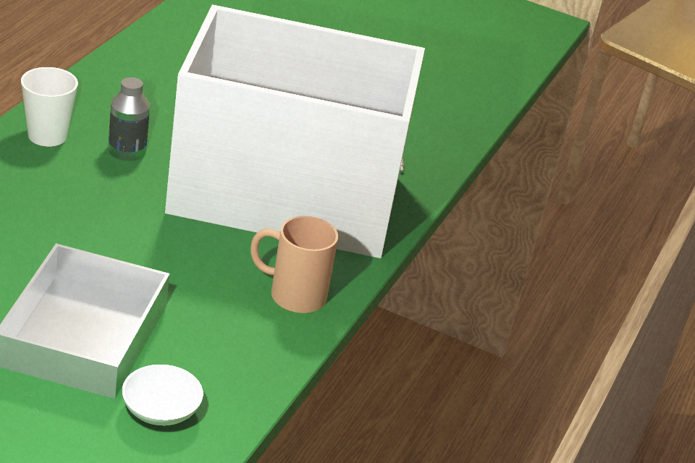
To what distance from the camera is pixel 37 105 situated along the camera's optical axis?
6.700 feet

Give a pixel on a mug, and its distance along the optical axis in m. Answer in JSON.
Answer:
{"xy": [300, 262], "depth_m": 1.833}

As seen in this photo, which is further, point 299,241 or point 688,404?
point 688,404

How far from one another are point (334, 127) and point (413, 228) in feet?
0.796

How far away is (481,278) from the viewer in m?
3.050

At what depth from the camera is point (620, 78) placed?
13.783 feet

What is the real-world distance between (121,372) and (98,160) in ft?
1.554

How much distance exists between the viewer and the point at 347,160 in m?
1.915

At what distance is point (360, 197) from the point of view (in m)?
1.945

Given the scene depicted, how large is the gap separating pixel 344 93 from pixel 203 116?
0.253m

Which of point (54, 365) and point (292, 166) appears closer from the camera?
point (54, 365)

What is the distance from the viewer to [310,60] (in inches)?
80.95

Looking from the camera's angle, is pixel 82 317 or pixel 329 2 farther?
pixel 329 2

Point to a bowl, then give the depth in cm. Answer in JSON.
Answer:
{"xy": [162, 394], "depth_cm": 171.6}

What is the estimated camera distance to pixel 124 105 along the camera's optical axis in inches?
80.56

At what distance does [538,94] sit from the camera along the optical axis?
245.5 centimetres

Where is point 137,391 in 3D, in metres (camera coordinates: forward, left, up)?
(1.706, 0.243, -0.185)

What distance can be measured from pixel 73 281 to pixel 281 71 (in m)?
0.440

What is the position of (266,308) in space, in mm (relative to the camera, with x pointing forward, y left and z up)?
(1876, 104, -98)
